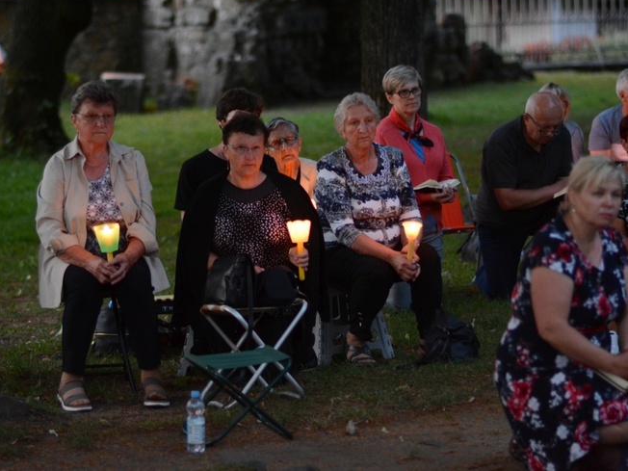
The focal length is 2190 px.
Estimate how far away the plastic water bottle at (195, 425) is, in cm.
929.2
